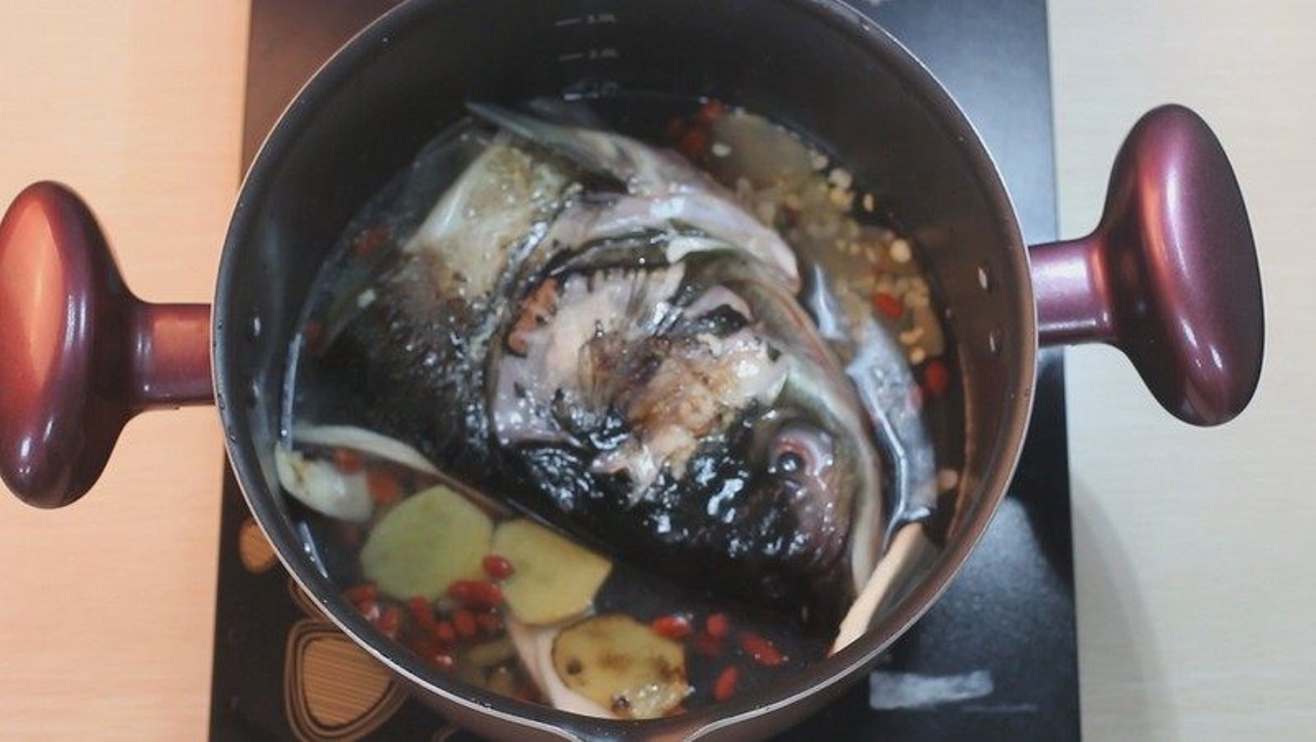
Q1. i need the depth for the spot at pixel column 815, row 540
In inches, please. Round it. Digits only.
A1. 22

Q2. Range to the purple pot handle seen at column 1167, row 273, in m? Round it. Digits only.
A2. 0.49

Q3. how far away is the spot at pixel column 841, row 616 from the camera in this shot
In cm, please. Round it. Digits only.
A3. 56

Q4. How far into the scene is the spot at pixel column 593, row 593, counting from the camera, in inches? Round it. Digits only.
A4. 23

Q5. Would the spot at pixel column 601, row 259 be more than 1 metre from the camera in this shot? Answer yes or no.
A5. No

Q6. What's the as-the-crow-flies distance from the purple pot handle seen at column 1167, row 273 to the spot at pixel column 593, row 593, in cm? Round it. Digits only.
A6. 21

